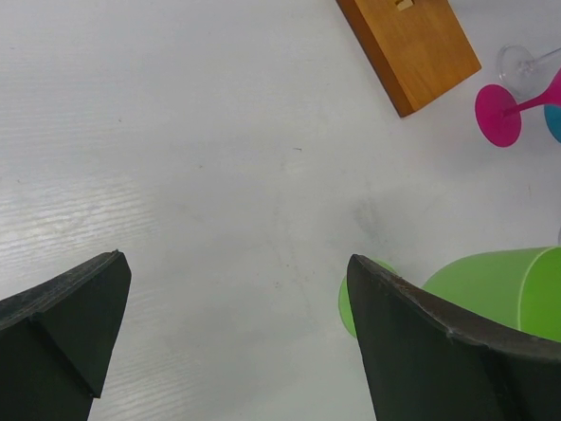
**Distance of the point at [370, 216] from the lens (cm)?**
39.3 cm

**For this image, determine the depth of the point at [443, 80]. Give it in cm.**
43.4 cm

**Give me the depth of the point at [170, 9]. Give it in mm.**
330 mm

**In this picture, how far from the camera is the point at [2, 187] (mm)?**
260 mm

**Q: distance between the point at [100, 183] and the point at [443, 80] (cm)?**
34.8 cm

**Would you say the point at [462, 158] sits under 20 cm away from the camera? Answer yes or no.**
No

